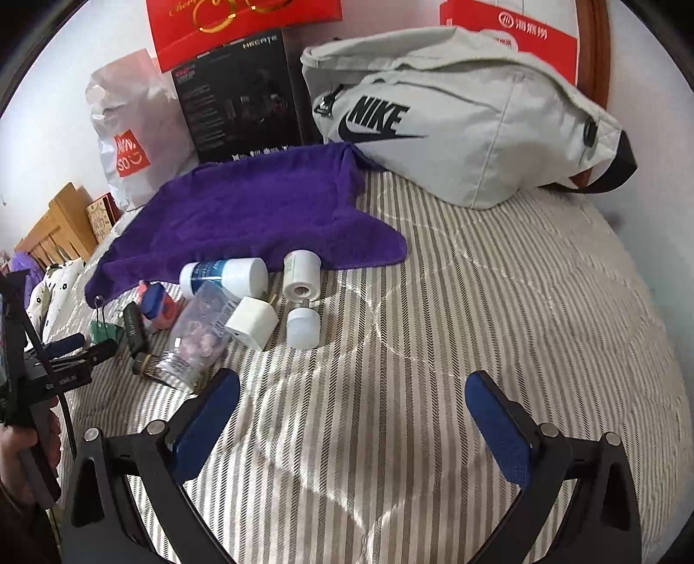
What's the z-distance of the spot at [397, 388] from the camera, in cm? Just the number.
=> 15.8
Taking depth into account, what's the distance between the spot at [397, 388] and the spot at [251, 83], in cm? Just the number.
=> 45.2
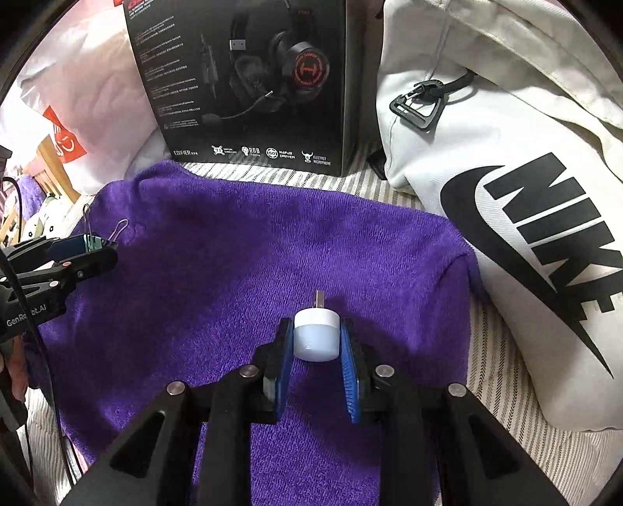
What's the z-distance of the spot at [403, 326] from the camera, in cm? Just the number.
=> 12.4
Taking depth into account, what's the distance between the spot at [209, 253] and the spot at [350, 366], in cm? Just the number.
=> 12.6
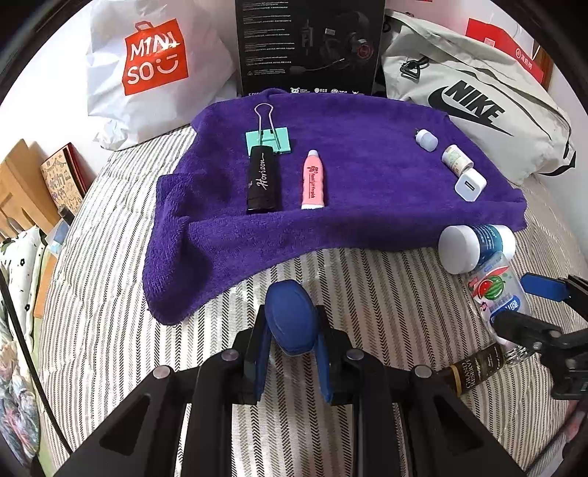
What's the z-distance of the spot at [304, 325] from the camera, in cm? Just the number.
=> 9.4
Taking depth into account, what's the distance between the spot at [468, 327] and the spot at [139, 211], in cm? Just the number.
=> 29.9
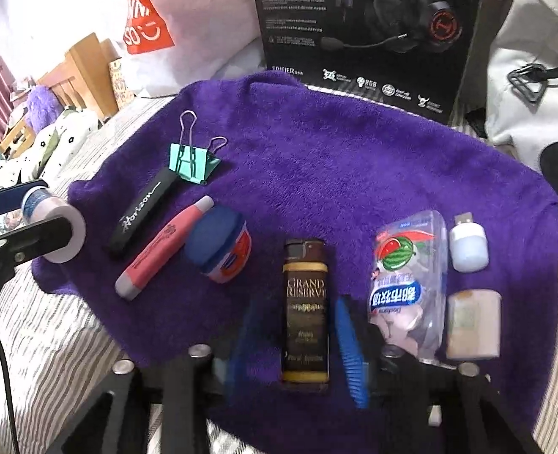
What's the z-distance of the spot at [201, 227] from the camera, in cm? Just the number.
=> 12.5
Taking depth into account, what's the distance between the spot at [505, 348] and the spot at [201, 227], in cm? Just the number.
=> 18.2
